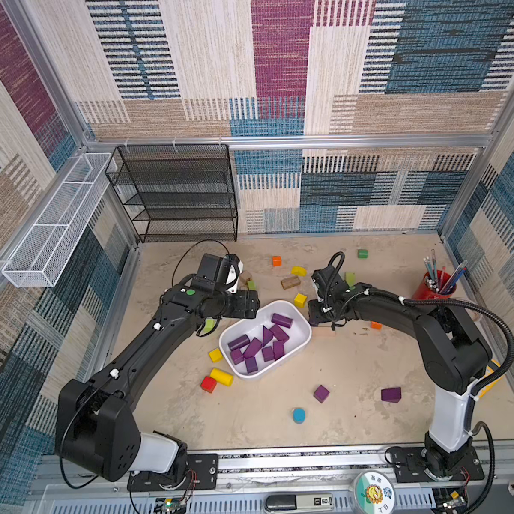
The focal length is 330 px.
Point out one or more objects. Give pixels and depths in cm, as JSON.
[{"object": "purple rectangular block", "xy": [255, 345], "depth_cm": 93.5}, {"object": "purple cube", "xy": [237, 356], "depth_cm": 90.5}, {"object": "purple cube near yellow", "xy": [267, 352], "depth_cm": 91.7}, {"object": "purple cube", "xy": [321, 392], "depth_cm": 84.6}, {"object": "dark wood grain block", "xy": [293, 281], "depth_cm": 108.9}, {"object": "red cube block", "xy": [208, 384], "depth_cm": 86.9}]
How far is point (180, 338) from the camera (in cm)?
54.6
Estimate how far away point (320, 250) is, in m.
1.189
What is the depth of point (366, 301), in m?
0.671
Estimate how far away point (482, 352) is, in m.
0.531
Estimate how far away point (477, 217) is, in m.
1.075
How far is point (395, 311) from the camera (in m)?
0.600
